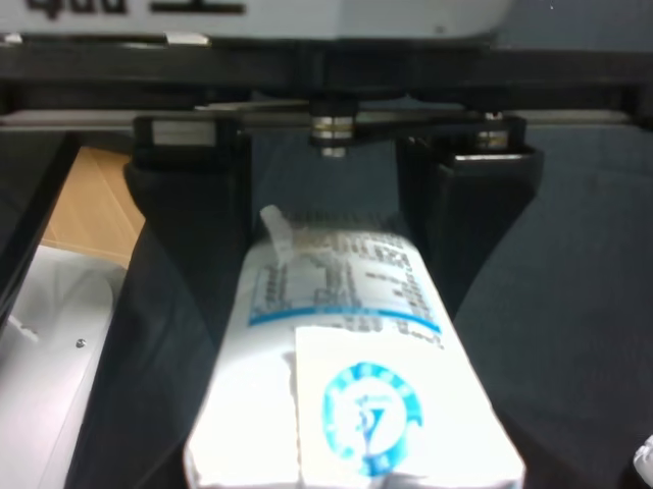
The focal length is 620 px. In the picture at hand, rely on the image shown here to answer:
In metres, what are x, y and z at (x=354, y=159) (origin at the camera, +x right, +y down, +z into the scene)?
(0.020, -0.066, 0.471)

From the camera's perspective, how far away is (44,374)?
21.46 inches

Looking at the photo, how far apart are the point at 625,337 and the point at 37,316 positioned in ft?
1.59

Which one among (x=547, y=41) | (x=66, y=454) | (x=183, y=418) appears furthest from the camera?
(x=66, y=454)

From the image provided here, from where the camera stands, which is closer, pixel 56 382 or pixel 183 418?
pixel 183 418

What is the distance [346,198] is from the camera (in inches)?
18.06

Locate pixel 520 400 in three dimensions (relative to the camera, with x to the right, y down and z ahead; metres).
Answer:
(0.130, 0.105, 0.421)

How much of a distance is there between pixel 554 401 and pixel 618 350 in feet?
0.20

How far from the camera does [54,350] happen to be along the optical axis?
55.2cm

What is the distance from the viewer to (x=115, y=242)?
839 mm

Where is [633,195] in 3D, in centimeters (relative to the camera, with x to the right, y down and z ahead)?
(22.3, -3.7, 46.0)

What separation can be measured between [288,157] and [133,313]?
0.16 metres

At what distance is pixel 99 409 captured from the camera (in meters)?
0.41

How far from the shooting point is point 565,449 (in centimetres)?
40.9

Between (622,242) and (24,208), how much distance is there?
1.363ft

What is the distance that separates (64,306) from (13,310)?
0.04 m

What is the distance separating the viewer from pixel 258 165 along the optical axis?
1.526ft

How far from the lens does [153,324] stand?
415 millimetres

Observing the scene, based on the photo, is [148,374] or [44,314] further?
[44,314]

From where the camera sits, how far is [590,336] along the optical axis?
0.44 meters

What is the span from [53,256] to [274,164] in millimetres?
259

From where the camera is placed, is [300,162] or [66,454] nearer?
[300,162]

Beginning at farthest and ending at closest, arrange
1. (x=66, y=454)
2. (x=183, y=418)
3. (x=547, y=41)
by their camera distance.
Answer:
(x=66, y=454) > (x=547, y=41) > (x=183, y=418)
